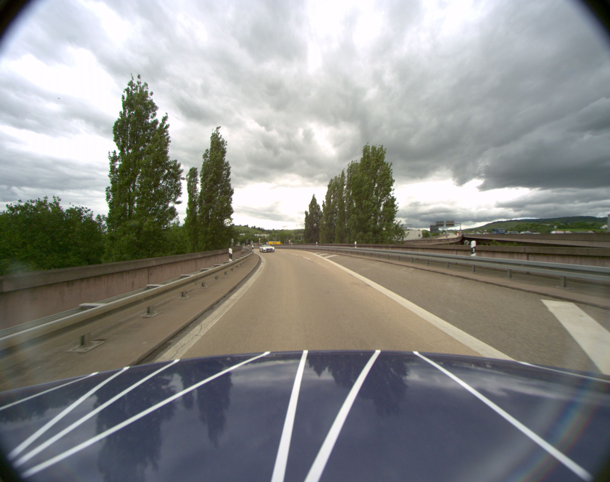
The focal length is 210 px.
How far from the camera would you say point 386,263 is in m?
13.1

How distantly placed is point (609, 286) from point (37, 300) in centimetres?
1035

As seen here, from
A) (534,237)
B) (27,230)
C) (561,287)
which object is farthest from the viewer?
(534,237)

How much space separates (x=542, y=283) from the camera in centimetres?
668

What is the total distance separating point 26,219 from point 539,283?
1503 inches

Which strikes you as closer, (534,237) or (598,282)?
(598,282)

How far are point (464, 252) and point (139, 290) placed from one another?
11986 mm

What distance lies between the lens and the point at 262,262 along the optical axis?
17619 millimetres

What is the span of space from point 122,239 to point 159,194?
13.0 feet

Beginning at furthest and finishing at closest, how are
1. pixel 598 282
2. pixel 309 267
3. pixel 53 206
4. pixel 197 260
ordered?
pixel 53 206 → pixel 309 267 → pixel 197 260 → pixel 598 282

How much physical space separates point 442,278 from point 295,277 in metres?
6.00

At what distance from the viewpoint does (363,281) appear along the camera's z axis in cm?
853

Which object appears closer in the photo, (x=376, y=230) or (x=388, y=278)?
(x=388, y=278)

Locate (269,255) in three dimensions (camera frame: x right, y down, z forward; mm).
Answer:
(-4439, 1483, 26017)

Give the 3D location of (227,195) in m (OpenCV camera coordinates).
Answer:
(-10.01, -6.10, 27.27)

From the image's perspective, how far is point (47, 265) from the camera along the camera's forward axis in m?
19.9

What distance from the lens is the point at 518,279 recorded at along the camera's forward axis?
7.35 meters

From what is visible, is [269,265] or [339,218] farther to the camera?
[339,218]

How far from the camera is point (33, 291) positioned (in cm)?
316

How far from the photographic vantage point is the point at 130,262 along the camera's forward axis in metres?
14.6

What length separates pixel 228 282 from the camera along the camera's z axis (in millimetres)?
8753

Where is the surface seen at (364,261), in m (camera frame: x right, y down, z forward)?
(4.26, 1.29, 15.53)

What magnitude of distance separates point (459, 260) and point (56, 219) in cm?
3491
